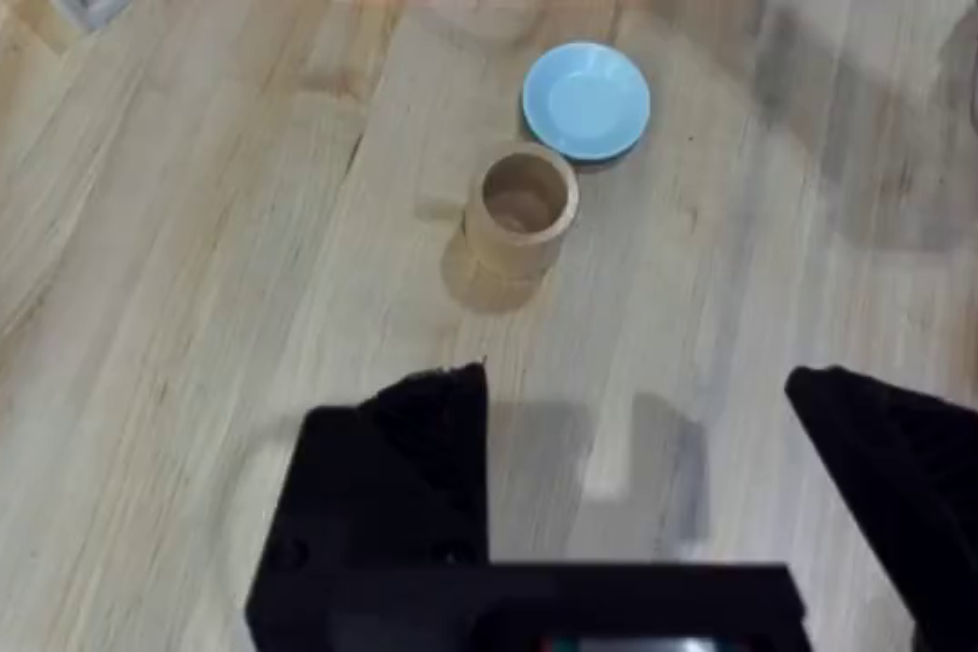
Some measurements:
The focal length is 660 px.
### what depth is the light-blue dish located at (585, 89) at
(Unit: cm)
approximately 41.1 centimetres

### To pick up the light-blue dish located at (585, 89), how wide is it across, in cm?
approximately 7.8 centimetres

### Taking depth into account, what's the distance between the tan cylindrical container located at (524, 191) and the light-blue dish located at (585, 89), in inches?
approximately 3.5 inches

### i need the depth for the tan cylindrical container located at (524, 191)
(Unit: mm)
approximately 376 millimetres

